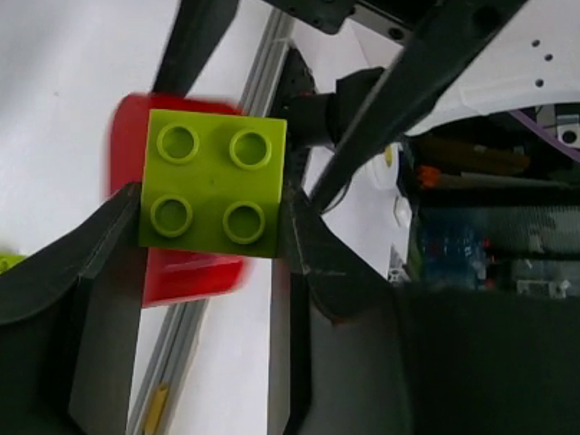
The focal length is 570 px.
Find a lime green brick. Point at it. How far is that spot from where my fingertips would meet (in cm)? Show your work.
Where the fingertips would meet: pixel (196, 200), depth ≈ 14.9 cm
Lime green brick: pixel (214, 167), depth ≈ 12.8 cm
Forward = object depth - fingertip depth = 12.8 - 14.9 = -2.1 cm
Right of the fingertips ≈ 0.5 cm
Down from the fingertips ≈ -1.0 cm
Distance = √(forward² + right² + down²) = √((-2.1)² + 0.5² + (-1.0)²) = 2.4 cm
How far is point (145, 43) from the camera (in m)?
0.482
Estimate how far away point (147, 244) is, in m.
0.129
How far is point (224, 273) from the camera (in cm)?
16.5
